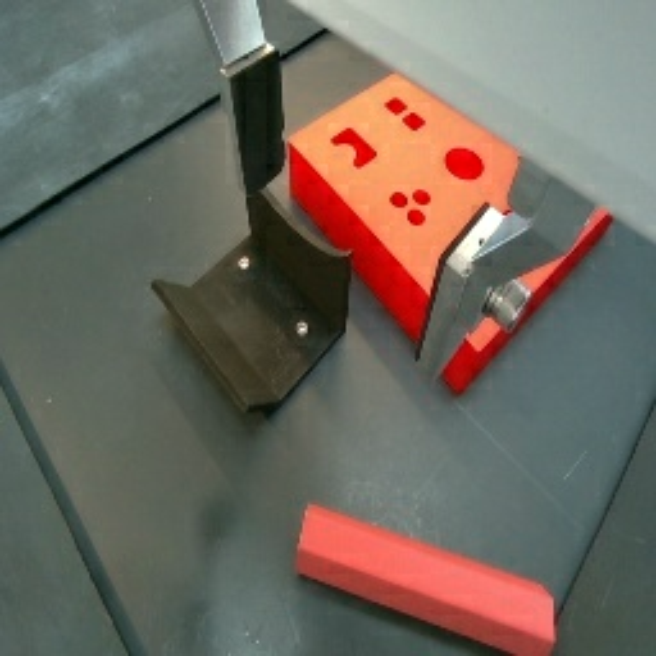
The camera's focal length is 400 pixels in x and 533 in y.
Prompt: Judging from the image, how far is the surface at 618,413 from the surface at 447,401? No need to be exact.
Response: Around 5 inches.

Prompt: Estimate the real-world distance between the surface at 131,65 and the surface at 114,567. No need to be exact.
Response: It comes to 15 inches.

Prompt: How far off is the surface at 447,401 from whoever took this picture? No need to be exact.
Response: Approximately 12 inches.

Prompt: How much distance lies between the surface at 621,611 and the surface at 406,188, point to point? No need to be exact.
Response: It's about 10 inches.

